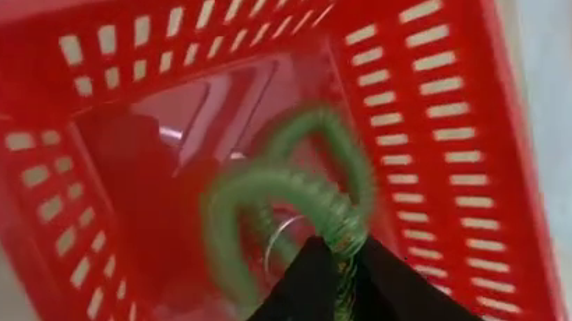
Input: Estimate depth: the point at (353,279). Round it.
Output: approx. 9 cm
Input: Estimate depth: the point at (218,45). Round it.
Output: approx. 13 cm
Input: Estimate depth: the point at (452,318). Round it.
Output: approx. 6 cm
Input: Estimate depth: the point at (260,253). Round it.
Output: approx. 15 cm
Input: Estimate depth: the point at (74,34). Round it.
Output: approx. 9 cm
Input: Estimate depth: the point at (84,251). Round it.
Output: approx. 11 cm
